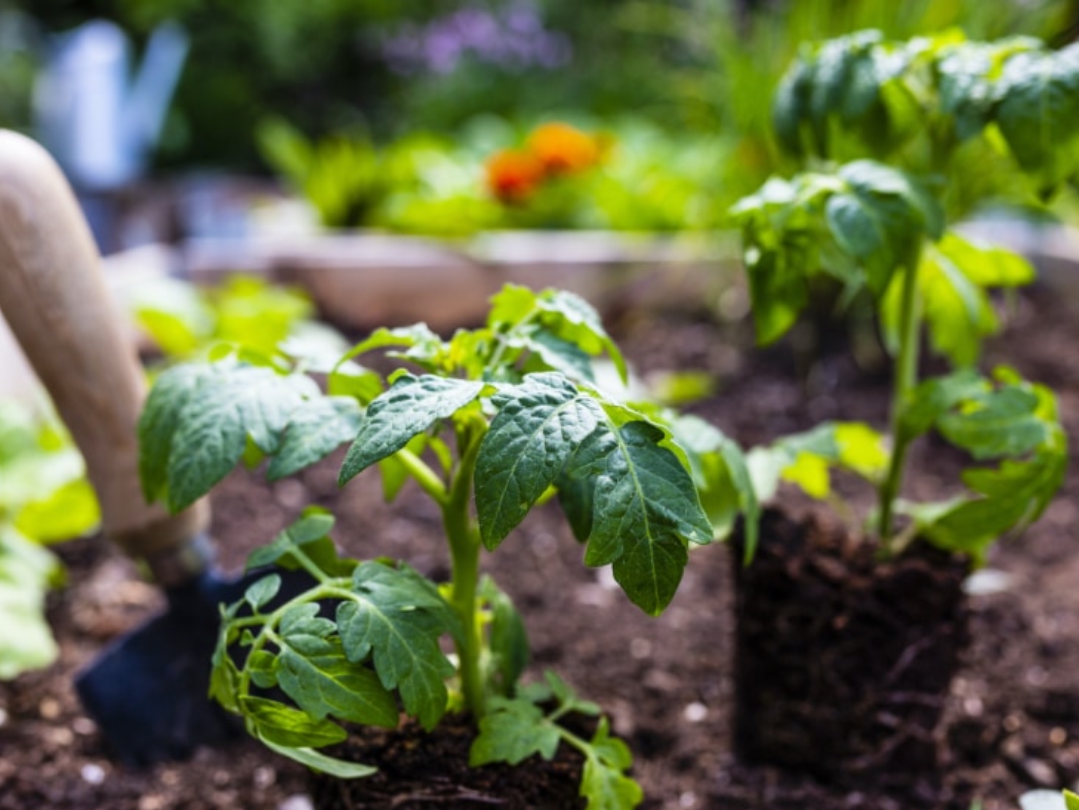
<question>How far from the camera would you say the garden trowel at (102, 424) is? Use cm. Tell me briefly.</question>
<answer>54.8 cm, roughly.</answer>
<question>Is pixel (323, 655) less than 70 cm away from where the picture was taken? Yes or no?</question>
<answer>Yes.</answer>
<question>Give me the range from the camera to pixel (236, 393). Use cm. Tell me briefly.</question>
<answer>Maybe 45.6 cm.</answer>
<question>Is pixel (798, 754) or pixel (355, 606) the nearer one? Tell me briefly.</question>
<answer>Pixel (355, 606) is nearer.</answer>
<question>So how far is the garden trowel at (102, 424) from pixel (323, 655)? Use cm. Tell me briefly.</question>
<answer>About 17.0 cm, straight-line.</answer>
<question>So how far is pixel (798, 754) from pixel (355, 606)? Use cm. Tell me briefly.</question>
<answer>My estimate is 20.8 cm.</answer>
